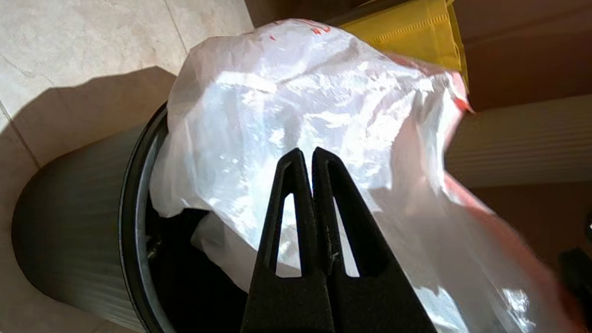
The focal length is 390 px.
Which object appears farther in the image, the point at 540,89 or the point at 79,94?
the point at 540,89

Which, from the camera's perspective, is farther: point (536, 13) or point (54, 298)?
point (536, 13)

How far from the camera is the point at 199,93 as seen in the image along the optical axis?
230mm

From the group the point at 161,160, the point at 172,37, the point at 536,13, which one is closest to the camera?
the point at 161,160

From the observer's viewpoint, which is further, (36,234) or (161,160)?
(36,234)

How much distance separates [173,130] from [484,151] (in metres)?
0.636

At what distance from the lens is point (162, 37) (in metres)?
0.602

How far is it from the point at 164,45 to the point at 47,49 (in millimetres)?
183

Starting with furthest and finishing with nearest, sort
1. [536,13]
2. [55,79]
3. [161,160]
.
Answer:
1. [536,13]
2. [55,79]
3. [161,160]

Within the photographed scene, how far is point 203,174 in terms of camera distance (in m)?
0.221

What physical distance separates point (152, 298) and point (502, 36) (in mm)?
964

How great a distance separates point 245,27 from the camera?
0.769m

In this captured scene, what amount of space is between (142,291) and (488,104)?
3.212 ft

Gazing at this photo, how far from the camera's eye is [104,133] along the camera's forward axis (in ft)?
1.660

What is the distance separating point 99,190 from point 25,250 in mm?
181

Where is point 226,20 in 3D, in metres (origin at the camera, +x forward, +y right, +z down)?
(0.727, -0.133, -0.277)

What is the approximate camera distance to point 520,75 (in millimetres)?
939

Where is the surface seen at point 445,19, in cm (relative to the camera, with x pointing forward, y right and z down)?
(60.0, 22.5, -22.2)

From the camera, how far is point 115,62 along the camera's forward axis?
529mm

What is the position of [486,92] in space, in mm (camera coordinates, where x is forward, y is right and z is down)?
(987, 471, -184)

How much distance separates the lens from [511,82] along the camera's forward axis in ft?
3.125

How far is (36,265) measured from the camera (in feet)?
1.222

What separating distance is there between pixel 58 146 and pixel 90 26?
0.171 meters
